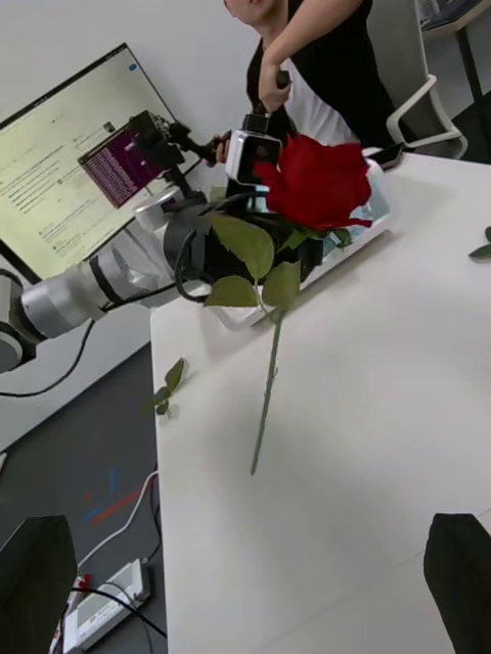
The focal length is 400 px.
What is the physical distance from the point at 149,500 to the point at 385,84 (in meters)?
1.821

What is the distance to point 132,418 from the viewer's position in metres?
2.263

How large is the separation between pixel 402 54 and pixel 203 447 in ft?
4.541

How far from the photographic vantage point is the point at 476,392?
41.2cm

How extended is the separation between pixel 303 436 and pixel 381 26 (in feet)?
4.499

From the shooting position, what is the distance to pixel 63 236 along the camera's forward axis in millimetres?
1900

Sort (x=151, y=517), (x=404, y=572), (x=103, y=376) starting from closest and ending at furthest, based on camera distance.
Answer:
(x=404, y=572) → (x=151, y=517) → (x=103, y=376)

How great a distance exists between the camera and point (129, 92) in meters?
2.037

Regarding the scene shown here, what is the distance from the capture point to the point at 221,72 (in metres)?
2.222

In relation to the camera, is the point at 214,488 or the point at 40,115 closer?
the point at 214,488

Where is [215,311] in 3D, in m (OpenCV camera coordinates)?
(-0.044, -0.030, 0.709)

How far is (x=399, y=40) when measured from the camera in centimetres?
125.9

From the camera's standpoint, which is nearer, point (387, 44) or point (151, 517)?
point (387, 44)

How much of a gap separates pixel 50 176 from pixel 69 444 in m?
1.565

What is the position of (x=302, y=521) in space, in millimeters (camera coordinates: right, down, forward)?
(66, 206, 425)

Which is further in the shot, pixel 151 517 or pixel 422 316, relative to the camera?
pixel 151 517

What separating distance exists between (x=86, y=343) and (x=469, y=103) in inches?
113.13

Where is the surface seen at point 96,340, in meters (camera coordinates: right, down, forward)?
(-0.974, 0.084, 2.726)

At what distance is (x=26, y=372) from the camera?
2.696 metres

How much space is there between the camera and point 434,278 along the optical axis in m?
0.563

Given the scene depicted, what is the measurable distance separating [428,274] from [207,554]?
1.556 feet

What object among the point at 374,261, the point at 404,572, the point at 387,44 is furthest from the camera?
the point at 387,44

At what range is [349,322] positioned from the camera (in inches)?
23.82
